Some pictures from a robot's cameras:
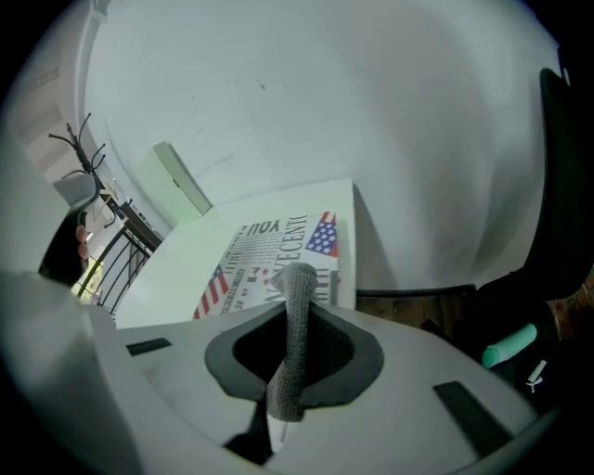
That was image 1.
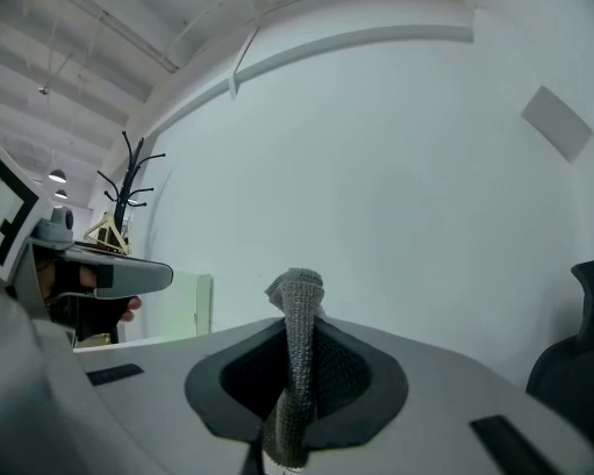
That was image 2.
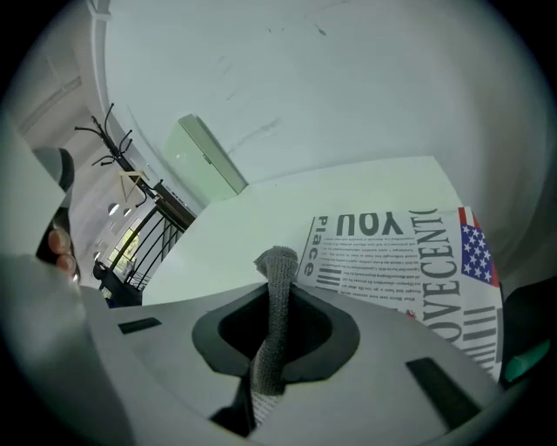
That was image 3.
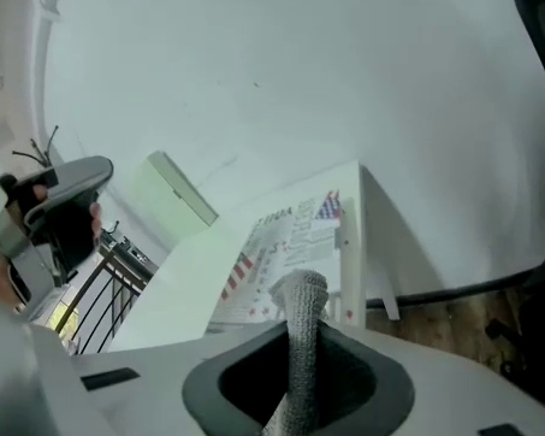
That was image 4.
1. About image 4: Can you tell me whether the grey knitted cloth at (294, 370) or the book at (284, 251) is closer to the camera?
grey knitted cloth
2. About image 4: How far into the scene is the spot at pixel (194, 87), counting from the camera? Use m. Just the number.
0.423
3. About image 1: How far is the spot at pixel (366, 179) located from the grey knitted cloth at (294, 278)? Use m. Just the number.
0.311
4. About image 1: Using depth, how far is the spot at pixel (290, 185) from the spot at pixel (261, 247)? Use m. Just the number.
0.243
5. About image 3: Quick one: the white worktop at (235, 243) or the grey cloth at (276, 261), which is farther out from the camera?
white worktop
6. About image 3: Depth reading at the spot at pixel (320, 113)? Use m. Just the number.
0.209
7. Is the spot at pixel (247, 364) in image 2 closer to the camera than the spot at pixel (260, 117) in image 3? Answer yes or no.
yes
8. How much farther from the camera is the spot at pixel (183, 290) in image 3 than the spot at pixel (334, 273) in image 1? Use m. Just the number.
0.138
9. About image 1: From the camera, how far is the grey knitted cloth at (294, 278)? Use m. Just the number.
0.098
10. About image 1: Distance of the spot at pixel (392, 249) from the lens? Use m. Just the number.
0.441
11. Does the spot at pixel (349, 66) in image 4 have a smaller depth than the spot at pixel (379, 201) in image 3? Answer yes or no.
no
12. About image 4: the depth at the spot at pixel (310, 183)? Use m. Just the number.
0.433
